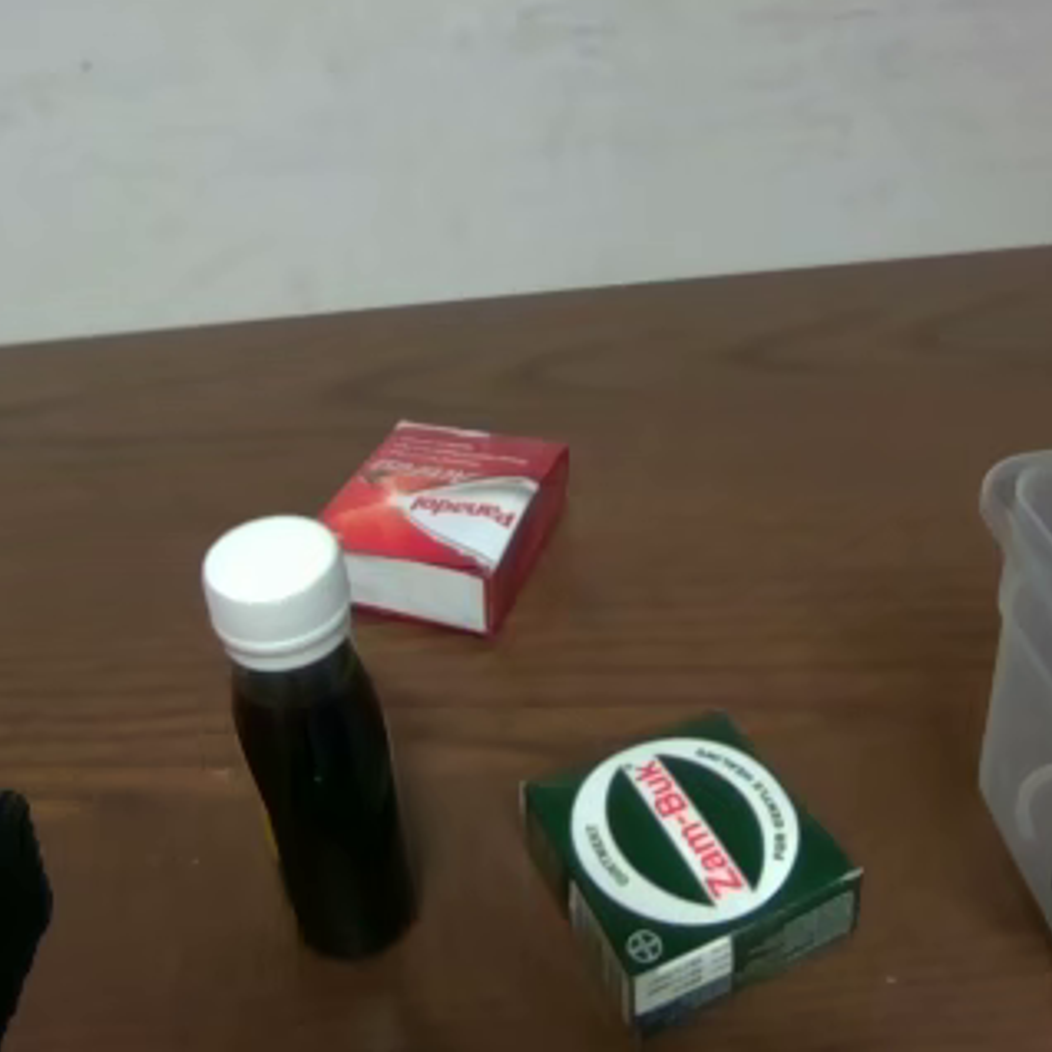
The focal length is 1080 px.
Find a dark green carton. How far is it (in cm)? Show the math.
Location: (702, 881)
Endpoints: (628, 744), (759, 978)
Apparent span = √((759 - 628)² + (978 - 744)²) = 268 px
Physical span ≈ 6.4 cm
Distance = focal length · physical span / apparent span = 1080 · 6.4 / 268 = 25.8 cm
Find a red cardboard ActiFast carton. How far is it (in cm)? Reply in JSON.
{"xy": [444, 511], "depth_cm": 37.5}
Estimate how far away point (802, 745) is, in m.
0.32
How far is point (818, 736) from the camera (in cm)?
32.1
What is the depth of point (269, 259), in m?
0.59
